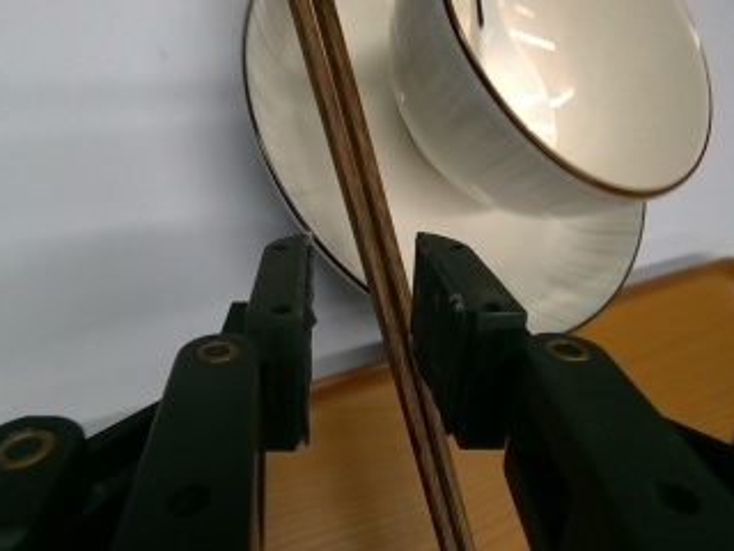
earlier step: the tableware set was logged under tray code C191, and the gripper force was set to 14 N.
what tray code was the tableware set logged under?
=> C191
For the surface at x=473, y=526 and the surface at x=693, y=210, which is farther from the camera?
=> The surface at x=693, y=210.
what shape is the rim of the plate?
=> round, like a circle
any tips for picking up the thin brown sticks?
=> close gently and grip both together
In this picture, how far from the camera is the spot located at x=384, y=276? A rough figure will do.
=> Roughly 11 cm.
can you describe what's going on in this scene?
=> a dark two-fingered gripper is reaching in around a pair of thin brown wooden sticks that look like chopsticks. behind them is a pale plate with a dark rim, and a white bowl with a spoon in it sits on the plate. the background is a plain whitish surface with a light wood-coloured area lower down.
